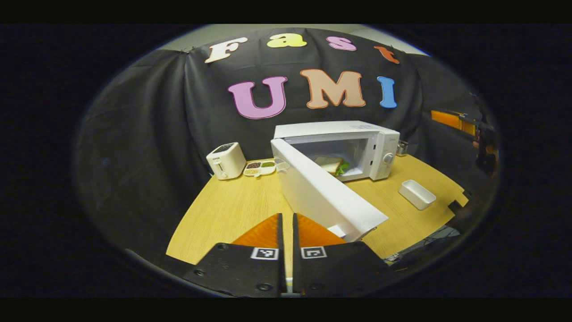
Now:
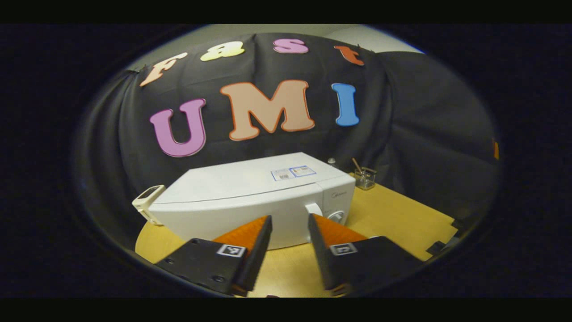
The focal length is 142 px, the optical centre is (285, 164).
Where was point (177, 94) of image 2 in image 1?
[257, 70]
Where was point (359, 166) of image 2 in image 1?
hidden
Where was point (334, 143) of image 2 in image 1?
[378, 120]
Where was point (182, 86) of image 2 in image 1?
[260, 65]
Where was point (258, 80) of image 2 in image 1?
[325, 68]
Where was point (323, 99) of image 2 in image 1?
[371, 86]
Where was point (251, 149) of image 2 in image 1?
[321, 116]
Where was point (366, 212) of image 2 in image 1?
[400, 170]
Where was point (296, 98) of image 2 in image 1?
[353, 84]
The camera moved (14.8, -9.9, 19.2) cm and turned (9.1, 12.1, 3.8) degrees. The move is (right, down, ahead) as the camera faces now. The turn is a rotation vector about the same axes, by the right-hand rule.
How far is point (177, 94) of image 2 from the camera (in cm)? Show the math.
Same point in image 1: (257, 70)
Lens distortion: too large to triangulate
Depth ≈ 36.2 cm
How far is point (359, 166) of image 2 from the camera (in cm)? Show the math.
Same point in image 1: hidden, so can't triangulate
Depth ≈ 64.8 cm
